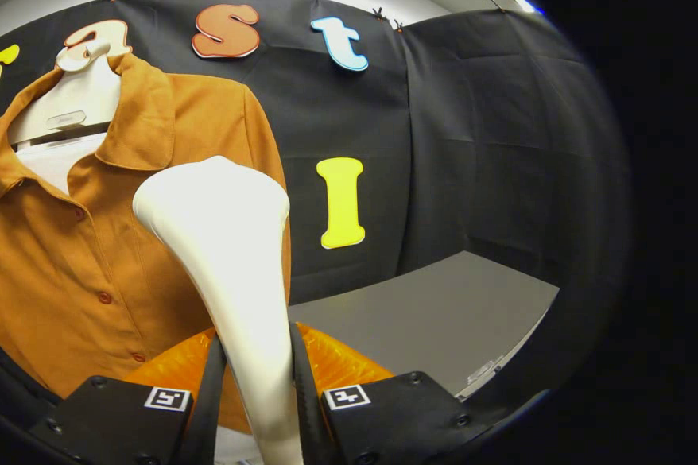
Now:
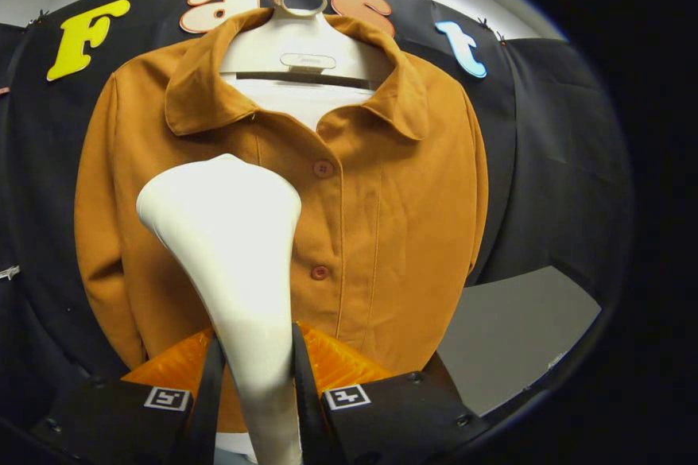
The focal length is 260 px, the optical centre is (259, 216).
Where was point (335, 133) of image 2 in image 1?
[81, 182]
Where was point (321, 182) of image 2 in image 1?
[79, 224]
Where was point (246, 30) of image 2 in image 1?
[38, 98]
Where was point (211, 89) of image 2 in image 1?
out of view
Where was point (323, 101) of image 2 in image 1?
[73, 154]
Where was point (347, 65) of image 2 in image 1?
[107, 109]
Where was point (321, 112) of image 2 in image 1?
[69, 166]
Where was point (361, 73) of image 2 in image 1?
[116, 115]
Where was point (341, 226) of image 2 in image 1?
[105, 260]
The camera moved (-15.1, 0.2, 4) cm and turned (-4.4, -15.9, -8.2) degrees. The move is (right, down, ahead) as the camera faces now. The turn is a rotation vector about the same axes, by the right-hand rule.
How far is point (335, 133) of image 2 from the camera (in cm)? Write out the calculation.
Match in image 1: (81, 182)
Lens distortion: too large to triangulate
Depth by eye ≈ 18.2 cm
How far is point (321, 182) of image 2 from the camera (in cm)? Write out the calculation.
Match in image 1: (79, 224)
Lens distortion: too large to triangulate
Depth by eye ≈ 19.2 cm
